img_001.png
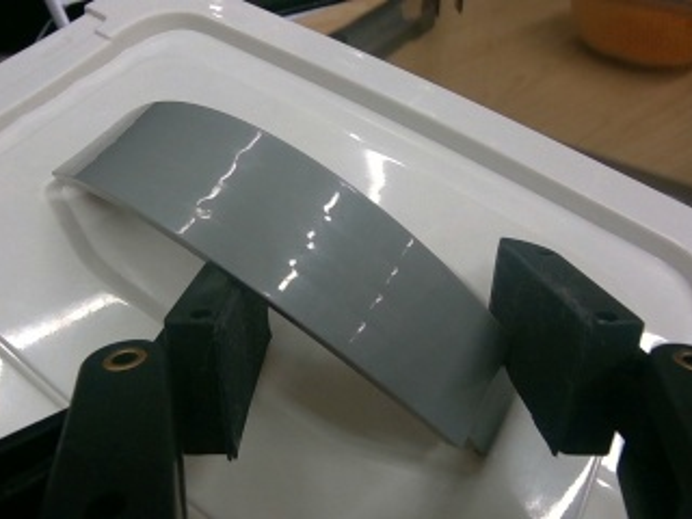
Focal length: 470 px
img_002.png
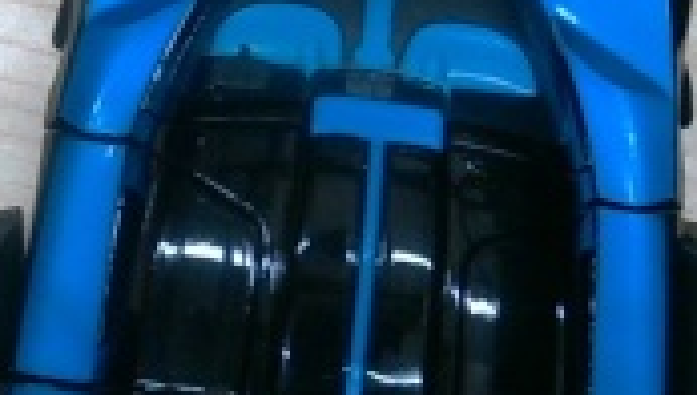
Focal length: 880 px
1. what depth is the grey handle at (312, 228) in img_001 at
About 8.1 cm.
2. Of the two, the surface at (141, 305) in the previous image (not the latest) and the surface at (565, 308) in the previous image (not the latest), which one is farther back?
The surface at (141, 305) in the previous image (not the latest).
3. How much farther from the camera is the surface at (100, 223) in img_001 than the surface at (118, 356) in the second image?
5.0 cm.
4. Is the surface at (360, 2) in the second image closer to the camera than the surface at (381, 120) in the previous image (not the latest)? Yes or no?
Yes.
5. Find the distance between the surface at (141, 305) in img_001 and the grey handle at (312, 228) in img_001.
About 5.3 cm.
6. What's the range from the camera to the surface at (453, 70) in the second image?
About 8.4 cm.
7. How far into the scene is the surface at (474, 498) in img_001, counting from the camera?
About 9.4 cm.
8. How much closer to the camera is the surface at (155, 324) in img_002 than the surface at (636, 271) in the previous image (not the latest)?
6.0 cm.
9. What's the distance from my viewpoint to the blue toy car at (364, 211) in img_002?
About 7.7 cm.
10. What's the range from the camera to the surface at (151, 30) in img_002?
About 8.0 cm.
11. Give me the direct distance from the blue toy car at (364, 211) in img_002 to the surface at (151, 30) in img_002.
About 2.6 cm.
